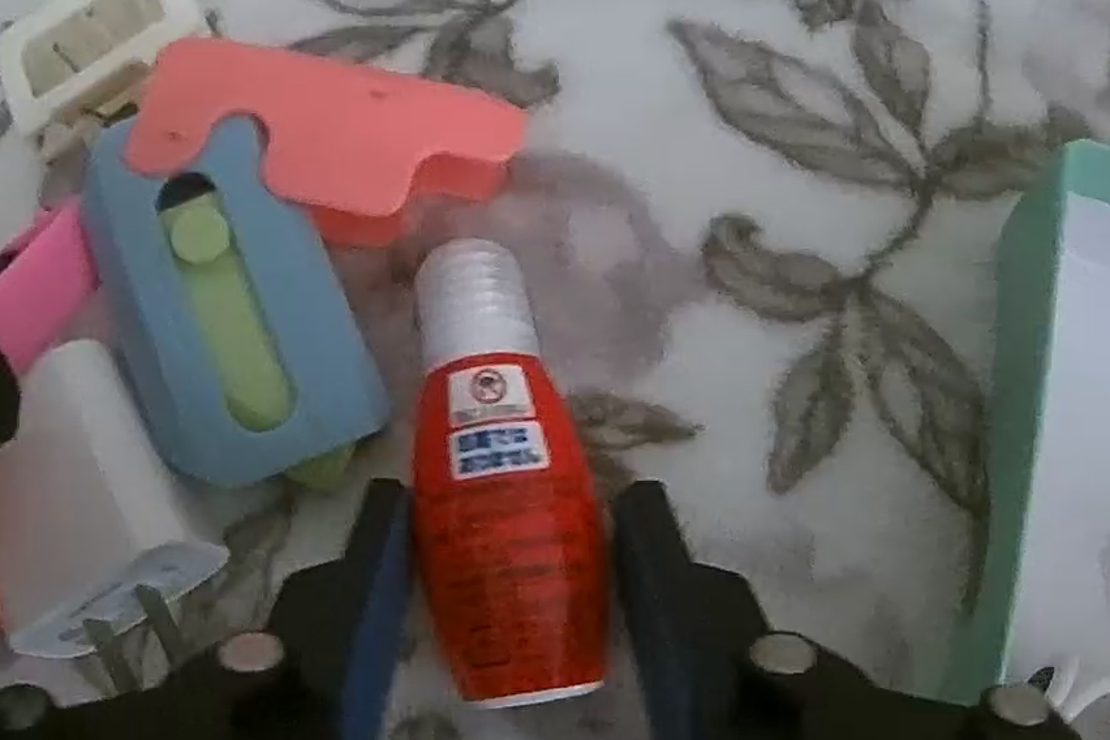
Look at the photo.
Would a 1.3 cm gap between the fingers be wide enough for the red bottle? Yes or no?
No.
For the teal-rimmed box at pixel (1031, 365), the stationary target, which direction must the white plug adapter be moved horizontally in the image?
Right.
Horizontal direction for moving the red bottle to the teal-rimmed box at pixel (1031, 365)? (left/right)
Right.
